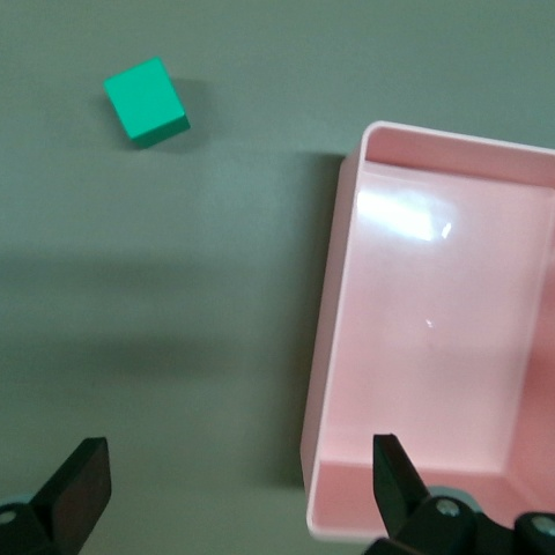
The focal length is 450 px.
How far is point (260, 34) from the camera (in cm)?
39.6
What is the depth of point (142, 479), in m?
0.436
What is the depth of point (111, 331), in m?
0.416
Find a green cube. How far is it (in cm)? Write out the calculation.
Position in the image: (143, 103)
Opposite edges: (118, 117), (176, 90)
Size in the image = sqrt((176 - 118)^2 + (117 - 90)^2) = 64 px
Actual size ≈ 5.0 cm
Depth = focal length * actual size / size in the image = 450 * 5.0 / 64 = 35.2 cm
